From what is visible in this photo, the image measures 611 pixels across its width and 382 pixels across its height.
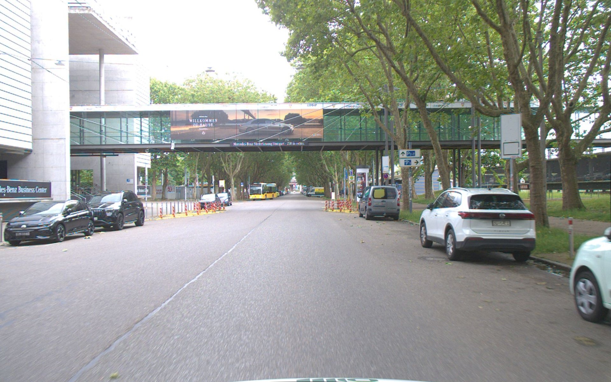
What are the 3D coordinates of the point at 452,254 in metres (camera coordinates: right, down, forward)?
(3.30, 1.47, 11.97)

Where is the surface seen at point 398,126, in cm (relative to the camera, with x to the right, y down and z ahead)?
(580, -385, 3368)

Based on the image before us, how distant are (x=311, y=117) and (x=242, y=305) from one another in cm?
3414

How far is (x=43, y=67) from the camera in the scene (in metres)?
34.0

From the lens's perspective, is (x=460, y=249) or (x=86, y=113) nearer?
(x=460, y=249)

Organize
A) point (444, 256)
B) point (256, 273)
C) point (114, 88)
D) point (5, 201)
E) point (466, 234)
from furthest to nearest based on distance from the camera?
point (114, 88) > point (5, 201) > point (444, 256) > point (466, 234) > point (256, 273)

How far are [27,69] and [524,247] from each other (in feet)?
102

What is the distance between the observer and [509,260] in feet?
38.8

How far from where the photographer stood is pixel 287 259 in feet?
38.0

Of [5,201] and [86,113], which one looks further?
[86,113]

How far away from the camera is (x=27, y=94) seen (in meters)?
31.4

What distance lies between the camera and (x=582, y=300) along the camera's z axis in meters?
6.59

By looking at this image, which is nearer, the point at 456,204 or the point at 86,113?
the point at 456,204

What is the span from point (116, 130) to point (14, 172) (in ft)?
25.7

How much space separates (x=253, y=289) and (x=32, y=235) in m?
12.8

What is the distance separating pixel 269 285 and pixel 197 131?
33.4 metres

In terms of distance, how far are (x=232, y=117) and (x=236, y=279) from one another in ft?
106

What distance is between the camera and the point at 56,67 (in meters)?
34.2

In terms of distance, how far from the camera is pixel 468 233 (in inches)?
442

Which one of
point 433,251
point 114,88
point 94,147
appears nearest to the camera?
point 433,251

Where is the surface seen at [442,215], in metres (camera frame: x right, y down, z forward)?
(3.32, 0.67, 12.94)

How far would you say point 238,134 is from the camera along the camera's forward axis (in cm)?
4040

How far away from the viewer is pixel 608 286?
6.06 meters
